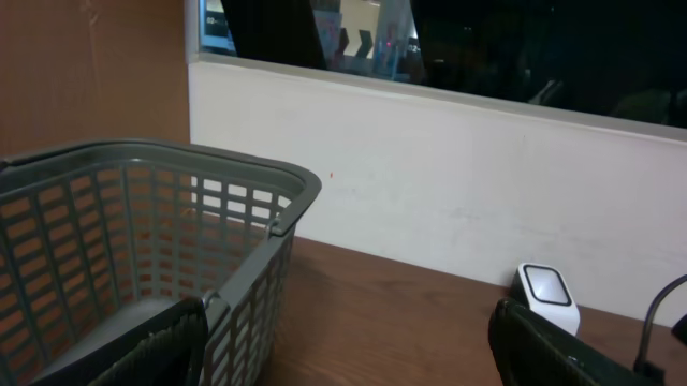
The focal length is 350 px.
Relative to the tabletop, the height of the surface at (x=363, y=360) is 0.000 m.
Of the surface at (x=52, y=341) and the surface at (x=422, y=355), the surface at (x=52, y=341) is higher.
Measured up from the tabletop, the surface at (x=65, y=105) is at 0.292 m.
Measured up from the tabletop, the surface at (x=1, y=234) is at 0.216 m.
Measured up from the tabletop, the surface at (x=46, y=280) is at 0.142 m.
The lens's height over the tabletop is 0.420 m.
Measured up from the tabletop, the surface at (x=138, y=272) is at 0.087 m.
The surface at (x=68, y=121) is 0.268 m above the tabletop.
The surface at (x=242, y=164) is 0.270 m above the tabletop.
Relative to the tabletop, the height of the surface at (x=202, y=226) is 0.175 m.
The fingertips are 0.353 m off the tabletop.
